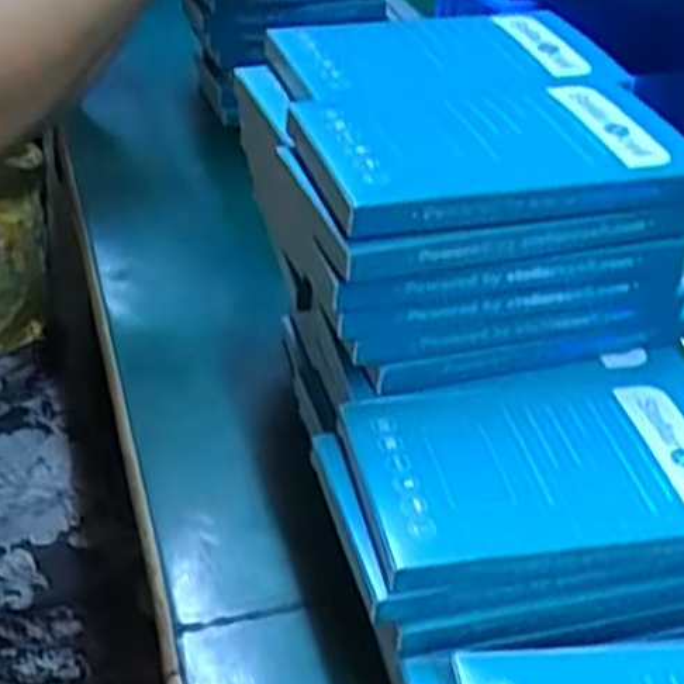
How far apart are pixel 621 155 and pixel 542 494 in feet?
0.395

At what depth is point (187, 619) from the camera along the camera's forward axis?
37.0 cm

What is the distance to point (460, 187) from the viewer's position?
0.327m

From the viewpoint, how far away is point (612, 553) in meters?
0.318

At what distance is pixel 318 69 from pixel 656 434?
183 mm

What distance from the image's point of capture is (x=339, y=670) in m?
0.353

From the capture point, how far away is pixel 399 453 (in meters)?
0.334

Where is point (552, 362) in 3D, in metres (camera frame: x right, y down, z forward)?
(0.079, 0.008, 0.381)

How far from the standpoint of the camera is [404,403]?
358 millimetres

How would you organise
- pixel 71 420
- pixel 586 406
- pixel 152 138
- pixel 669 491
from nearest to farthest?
pixel 669 491
pixel 586 406
pixel 71 420
pixel 152 138

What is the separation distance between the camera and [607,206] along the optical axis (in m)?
0.341

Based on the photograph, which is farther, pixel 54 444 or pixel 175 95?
pixel 175 95

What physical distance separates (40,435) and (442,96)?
39.2 centimetres

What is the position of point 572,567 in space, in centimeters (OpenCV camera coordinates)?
(7.2, 7.1, 31.7)

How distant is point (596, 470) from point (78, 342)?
1.728 ft

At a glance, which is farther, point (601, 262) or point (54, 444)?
point (54, 444)

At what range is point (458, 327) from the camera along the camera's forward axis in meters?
0.356

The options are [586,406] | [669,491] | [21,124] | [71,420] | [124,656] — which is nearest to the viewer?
[669,491]

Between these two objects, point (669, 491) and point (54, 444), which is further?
point (54, 444)

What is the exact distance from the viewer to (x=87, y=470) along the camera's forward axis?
635mm

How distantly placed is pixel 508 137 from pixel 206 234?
30.0cm

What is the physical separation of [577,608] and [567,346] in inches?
3.87

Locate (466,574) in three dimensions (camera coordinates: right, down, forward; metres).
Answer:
(0.038, 0.071, 0.307)
